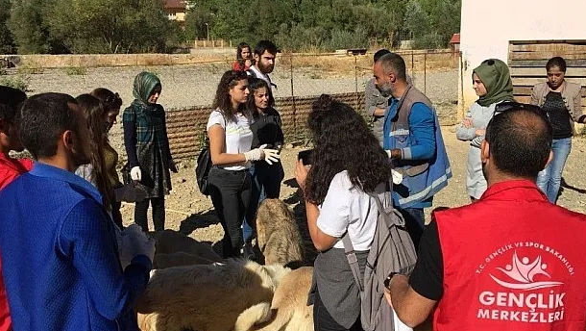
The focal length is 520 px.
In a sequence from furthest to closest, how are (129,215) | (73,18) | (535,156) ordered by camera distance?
(73,18)
(129,215)
(535,156)

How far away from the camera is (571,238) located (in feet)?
5.35

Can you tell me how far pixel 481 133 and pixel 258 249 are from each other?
7.18 ft

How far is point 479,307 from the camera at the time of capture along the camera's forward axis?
166 cm

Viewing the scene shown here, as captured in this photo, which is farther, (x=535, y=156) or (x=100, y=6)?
(x=100, y=6)

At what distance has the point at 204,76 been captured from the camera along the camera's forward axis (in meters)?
24.4

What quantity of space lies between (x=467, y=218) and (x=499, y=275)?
199 mm

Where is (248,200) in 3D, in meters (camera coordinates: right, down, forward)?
(-0.41, 0.32, 4.81)

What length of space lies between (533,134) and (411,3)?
179 ft

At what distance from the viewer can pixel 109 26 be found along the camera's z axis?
38922mm

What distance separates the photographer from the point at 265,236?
15.4 ft

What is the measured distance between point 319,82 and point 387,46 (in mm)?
17065

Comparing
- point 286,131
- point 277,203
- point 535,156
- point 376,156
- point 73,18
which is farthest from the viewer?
point 73,18

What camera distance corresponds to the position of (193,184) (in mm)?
8381

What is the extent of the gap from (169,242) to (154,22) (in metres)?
38.3

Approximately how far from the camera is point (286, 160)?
986cm

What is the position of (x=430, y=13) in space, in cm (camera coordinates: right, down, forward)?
(1358, -1490, 5163)

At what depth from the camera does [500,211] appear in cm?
164

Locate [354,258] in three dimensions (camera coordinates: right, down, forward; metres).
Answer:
(0.31, 0.47, 2.63)

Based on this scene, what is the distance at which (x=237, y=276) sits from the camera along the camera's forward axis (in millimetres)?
3253

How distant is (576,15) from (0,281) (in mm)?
11967

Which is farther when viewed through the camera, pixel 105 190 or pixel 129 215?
pixel 129 215

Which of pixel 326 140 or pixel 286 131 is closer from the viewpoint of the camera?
pixel 326 140
